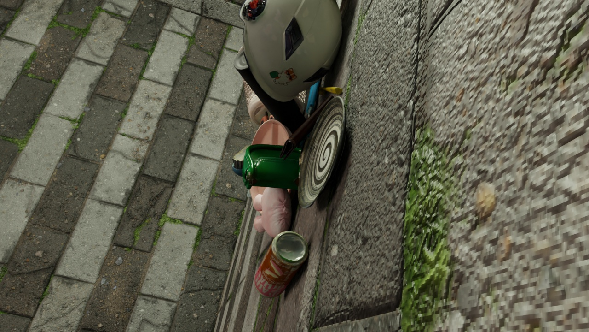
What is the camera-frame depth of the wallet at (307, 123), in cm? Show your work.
Edges: (333, 96), (280, 157)
Actual size across the view ≈ 14.9 cm
Size in pixels = √((333 - 280)² + (157 - 96)²) = 81 px
Focal length ≈ 420 px
Depth = focal length × actual size / size in pixels = 420 × 14.9 / 81 = 77.3 cm
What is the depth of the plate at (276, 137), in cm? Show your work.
Edges: (284, 125), (254, 207)
Actual size across the view ≈ 20.4 cm
Size in pixels = √((284 - 254)² + (207 - 125)²) = 87 px
Depth = focal length × actual size / size in pixels = 420 × 20.4 / 87 = 98.5 cm
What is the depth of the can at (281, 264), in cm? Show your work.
Edges: (297, 233), (264, 296)
Actual size across the view ≈ 11.5 cm
Size in pixels = √((297 - 264)² + (296 - 233)²) = 71 px
Depth = focal length × actual size / size in pixels = 420 × 11.5 / 71 = 68.0 cm
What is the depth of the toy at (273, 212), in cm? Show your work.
Edges: (272, 187), (272, 238)
Actual size across the view ≈ 10.9 cm
Size in pixels = 238 - 187 = 51 px
Depth = focal length × actual size / size in pixels = 420 × 10.9 / 51 = 89.8 cm
